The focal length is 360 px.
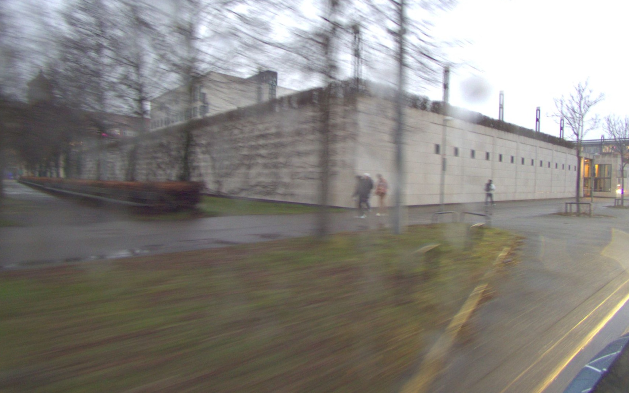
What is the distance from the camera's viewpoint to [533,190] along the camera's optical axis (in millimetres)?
33491

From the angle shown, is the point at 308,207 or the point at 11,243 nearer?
the point at 11,243

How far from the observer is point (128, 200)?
1233cm

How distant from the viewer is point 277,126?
882 inches

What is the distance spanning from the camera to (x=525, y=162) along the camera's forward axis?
31.9 meters

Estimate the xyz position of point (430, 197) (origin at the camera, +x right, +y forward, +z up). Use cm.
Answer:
(695, 2195, -4)

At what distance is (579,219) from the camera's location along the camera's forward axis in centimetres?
1604

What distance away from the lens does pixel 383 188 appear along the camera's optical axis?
15.4m

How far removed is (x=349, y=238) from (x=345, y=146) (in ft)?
34.0

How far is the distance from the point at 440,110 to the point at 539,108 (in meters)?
21.8

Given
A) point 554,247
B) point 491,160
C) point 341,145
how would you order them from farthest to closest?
point 491,160, point 341,145, point 554,247

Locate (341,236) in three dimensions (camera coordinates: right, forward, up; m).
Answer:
(0.61, 8.34, -0.89)

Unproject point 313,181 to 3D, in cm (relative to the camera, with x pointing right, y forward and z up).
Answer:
(-5, 1992, 82)

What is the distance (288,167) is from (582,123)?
52.2 ft

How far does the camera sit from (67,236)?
794cm

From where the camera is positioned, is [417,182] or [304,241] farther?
[417,182]

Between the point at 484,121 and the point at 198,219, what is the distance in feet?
77.1

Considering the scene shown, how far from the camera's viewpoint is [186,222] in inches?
422

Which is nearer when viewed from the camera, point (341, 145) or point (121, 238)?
point (121, 238)

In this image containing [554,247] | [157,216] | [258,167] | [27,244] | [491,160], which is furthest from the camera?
[491,160]

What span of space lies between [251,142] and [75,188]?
11403 mm

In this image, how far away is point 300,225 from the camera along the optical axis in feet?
36.6

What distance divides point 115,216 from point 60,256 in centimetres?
578
